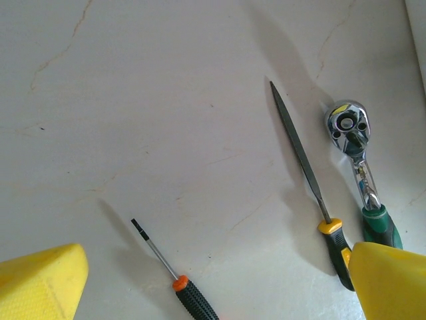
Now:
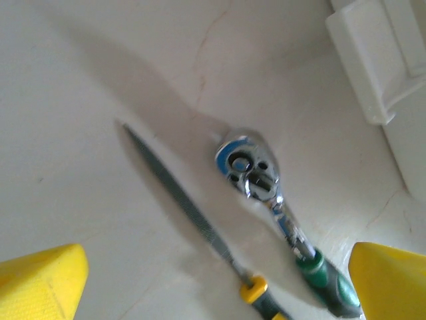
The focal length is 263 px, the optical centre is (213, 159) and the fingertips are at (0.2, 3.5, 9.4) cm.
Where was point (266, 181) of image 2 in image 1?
[359, 140]
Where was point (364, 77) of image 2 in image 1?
out of view
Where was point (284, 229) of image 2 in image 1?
[359, 182]
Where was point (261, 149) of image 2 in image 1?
[364, 113]
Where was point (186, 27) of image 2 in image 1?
[319, 25]
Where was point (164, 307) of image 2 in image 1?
[265, 225]
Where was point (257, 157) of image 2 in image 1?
[359, 119]
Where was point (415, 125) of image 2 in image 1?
out of view
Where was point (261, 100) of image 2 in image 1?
[356, 86]
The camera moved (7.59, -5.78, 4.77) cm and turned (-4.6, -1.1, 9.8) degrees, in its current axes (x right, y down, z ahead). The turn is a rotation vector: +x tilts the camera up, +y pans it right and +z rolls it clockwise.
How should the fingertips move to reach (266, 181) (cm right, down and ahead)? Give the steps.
In image 1: (359, 140)
Lens distortion: small
With the camera's turn undone = (359, 140) rotated by (4.6, 1.1, -9.8) degrees = (360, 93)
Parallax in x = 360 - 266 = 94 px
Pixels from centre = 360 - 213 = 147 px
Depth = (focal length · move right - pixels from centre · move ahead) / parallax = (263 · 7.59 - 147 · 4.77) / 94 = (1996.17 - 701.19) / 94 = 1294.98 / 94 = 13.8 cm
Right of the camera = (x - centre x) · depth / focal length = (266 - 213) · 13.8 / 263 = 2.8 cm
Down from the camera = (y - centre y) · depth / focal length = (181 - 159) · 13.8 / 263 = 1.2 cm
Offset = (right, down, depth) - fingertips = (2.8, 1.2, 13.8) - (0.2, 3.5, 9.4) = (2.6, -2.3, 4.4) cm
Would the fingertips close on that exact spot? no
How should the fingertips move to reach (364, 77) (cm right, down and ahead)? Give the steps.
In image 1: out of view, so can't triangulate
Depth by eye ≈ 10.2 cm
Right of the camera = (x - centre x) · depth / focal length = (364 - 213) · 10.2 / 263 = 5.9 cm
Down from the camera = (y - centre y) · depth / focal length = (77 - 159) · 10.2 / 263 = -3.2 cm
Offset = (right, down, depth) - fingertips = (5.9, -3.2, 10.2) - (0.2, 3.5, 9.4) = (5.7, -6.7, 0.8) cm
Would the fingertips close on that exact spot? no
